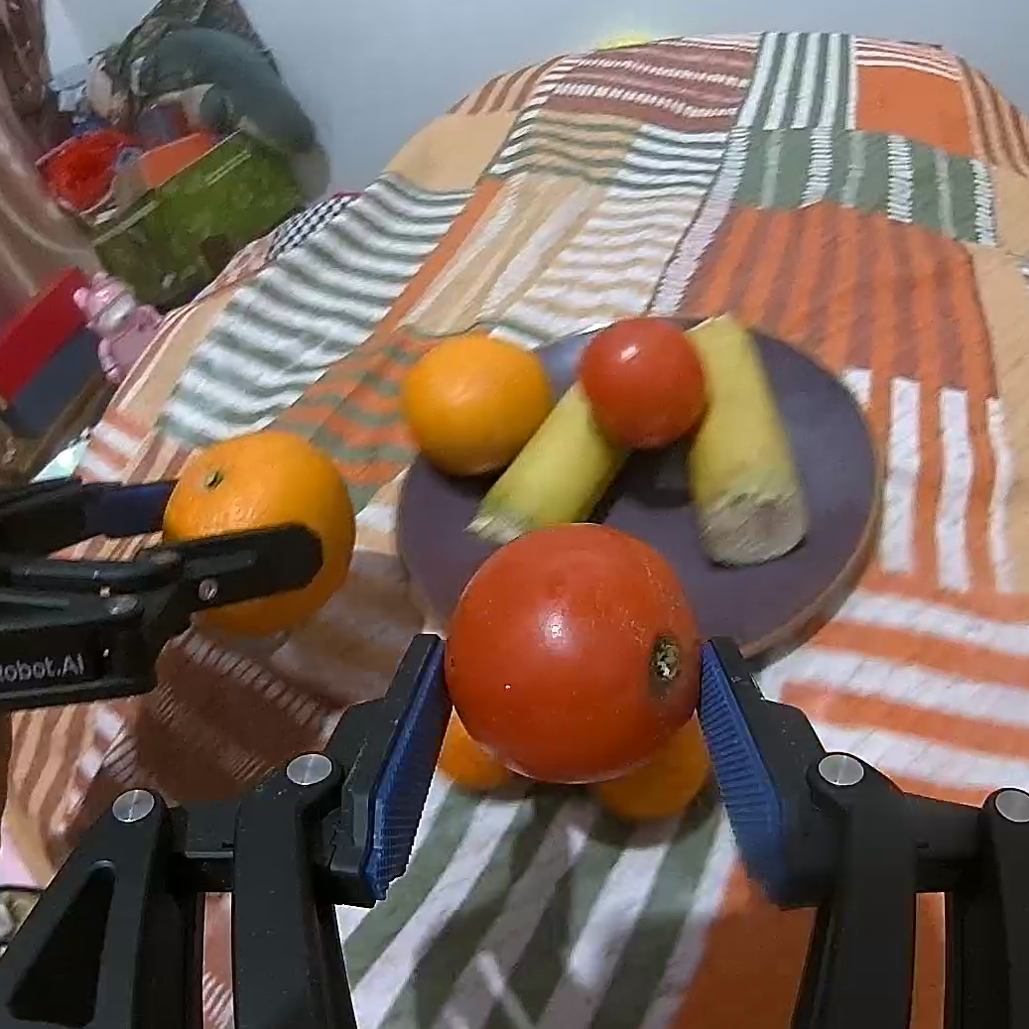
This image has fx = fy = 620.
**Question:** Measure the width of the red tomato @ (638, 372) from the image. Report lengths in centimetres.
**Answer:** Roughly 4.0 centimetres.

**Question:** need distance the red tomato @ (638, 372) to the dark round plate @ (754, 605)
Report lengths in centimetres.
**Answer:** Roughly 8.6 centimetres.

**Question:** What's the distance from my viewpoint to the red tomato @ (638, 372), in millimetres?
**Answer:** Roughly 202 millimetres.

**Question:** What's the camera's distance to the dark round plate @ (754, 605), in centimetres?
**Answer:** Roughly 18.9 centimetres.

